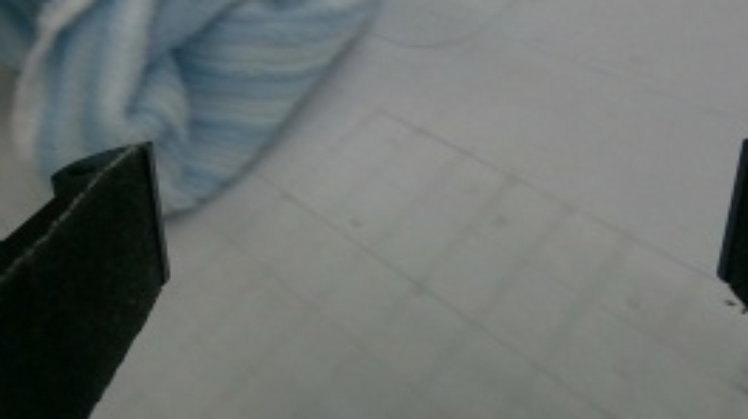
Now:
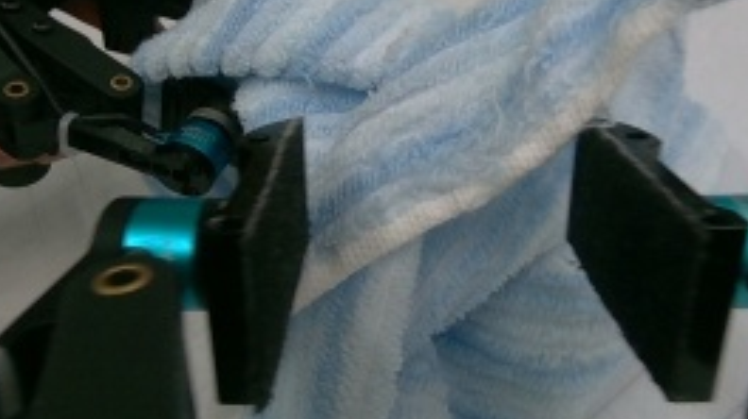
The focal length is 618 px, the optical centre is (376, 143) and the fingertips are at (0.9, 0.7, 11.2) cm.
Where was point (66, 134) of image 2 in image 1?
out of view
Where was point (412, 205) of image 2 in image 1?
out of view
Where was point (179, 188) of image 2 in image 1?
out of view
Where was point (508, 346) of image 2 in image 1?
[224, 66]
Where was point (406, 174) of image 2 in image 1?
out of view
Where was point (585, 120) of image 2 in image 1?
out of view
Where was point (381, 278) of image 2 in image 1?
out of view
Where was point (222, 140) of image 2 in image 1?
out of view
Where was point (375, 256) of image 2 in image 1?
out of view
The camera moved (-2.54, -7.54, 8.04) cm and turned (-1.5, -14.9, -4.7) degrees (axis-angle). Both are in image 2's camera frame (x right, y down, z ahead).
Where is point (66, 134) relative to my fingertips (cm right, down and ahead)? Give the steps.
Same point in image 1: out of view, so can't triangulate
Depth ≈ 15.2 cm
Right of the camera = (x - centre x) × depth / focal length = (66 - 376) × 15.2 / 618 = -7.6 cm
Down from the camera = (y - centre y) × depth / focal length = (134 - 143) × 15.2 / 618 = -0.2 cm
Offset = (right, down, depth) - fingertips = (-7.6, -0.2, 15.2) - (0.9, 0.7, 11.2) = (-8.5, -0.9, 4.0) cm
Between the fingers? no
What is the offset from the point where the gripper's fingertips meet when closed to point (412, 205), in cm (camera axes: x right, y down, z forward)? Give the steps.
Same point in image 1: out of view, so can't triangulate
Depth ≈ 11.9 cm
Right of the camera = (x - centre x) × depth / focal length = (412 - 376) × 11.9 / 618 = 0.7 cm
Down from the camera = (y - centre y) × depth / focal length = (205 - 143) × 11.9 / 618 = 1.2 cm
Offset = (right, down, depth) - fingertips = (0.7, 1.2, 11.9) - (0.9, 0.7, 11.2) = (-0.2, 0.5, 0.7) cm
Between the fingers? yes
